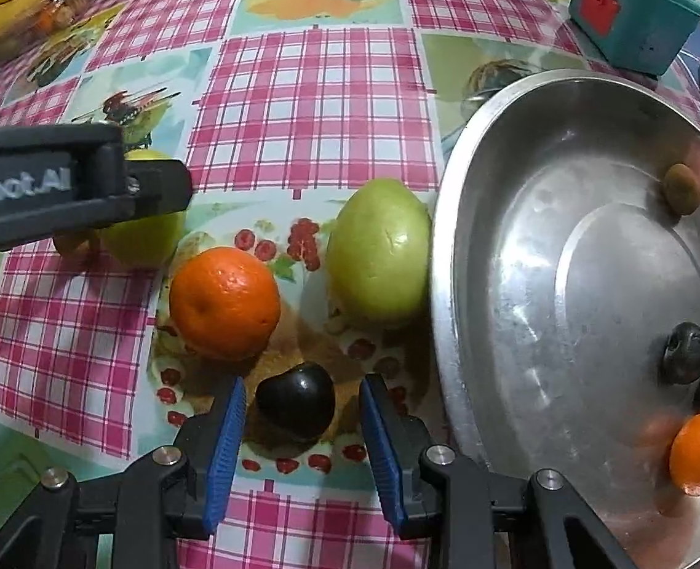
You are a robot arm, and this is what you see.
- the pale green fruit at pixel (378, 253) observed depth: 11.2cm
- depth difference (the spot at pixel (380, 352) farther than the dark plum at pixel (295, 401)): 2.3cm
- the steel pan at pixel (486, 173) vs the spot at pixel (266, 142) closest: the steel pan at pixel (486, 173)
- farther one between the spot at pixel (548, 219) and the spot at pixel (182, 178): the spot at pixel (548, 219)
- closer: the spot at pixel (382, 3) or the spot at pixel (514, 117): the spot at pixel (514, 117)
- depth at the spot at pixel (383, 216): 11.6cm
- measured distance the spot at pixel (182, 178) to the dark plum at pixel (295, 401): 8.4cm
